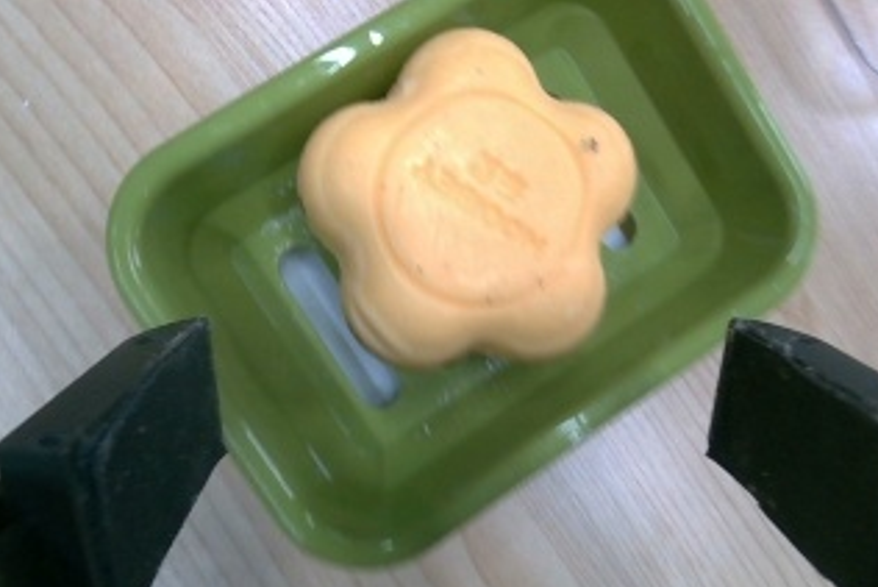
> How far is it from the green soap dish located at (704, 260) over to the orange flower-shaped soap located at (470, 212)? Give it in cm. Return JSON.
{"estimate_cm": 6.5}
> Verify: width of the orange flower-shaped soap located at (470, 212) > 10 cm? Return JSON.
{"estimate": false}
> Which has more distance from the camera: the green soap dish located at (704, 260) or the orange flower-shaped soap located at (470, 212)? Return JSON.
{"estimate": "green soap dish"}
